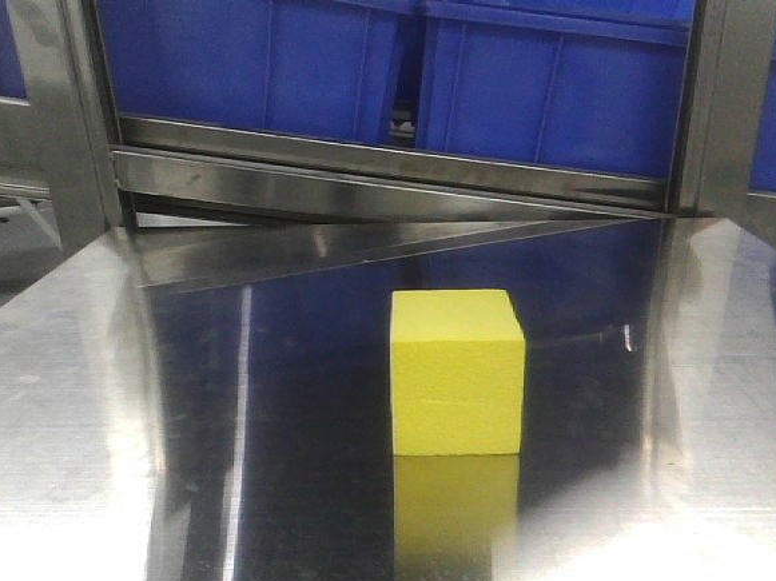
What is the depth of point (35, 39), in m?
0.603
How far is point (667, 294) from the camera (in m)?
0.717
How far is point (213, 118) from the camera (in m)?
0.734
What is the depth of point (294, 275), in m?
0.742
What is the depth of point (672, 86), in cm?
69.2
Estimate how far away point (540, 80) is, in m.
0.697
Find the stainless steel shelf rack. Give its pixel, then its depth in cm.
(78, 197), 65.8 cm
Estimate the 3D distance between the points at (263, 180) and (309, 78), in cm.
14.3
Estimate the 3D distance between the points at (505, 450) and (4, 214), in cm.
267.6
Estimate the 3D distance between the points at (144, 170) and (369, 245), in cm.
23.6
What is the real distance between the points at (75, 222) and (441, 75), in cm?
41.0
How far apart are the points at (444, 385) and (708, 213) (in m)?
0.487
